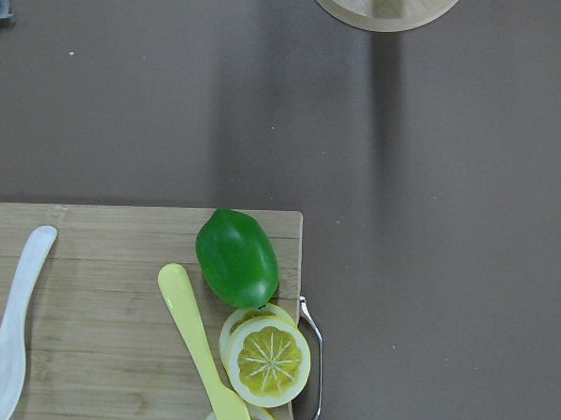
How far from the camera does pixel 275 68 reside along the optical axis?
402 mm

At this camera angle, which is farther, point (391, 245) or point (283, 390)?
point (391, 245)

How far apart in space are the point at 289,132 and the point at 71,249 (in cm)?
19.0

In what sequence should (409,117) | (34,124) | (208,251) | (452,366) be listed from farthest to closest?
(34,124) > (409,117) > (452,366) > (208,251)

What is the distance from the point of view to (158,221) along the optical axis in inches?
14.90

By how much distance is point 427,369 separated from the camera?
363 millimetres

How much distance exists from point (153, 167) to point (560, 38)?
344 mm

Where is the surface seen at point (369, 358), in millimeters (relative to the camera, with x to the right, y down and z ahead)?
(66, 111, 367)

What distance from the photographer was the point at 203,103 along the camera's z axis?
1.325 feet

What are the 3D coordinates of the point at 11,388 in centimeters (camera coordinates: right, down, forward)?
(-19.3, 12.8, 36.4)

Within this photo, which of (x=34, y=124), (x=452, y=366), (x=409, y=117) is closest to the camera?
(x=452, y=366)

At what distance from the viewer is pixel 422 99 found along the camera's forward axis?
0.388 meters

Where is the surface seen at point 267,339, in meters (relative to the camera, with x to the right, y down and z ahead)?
(-0.009, 0.090, 0.345)

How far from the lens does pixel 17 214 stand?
0.389 m

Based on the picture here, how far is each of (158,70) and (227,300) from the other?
0.203m

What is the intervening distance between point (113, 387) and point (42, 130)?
8.40 inches

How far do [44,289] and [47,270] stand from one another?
14 millimetres

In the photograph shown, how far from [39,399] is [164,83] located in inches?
10.17

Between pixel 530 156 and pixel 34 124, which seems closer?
pixel 530 156

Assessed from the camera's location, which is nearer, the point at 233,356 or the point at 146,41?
the point at 233,356

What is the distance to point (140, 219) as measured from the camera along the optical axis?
0.380m

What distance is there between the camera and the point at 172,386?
1.188ft

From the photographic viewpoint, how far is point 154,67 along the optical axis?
0.411m
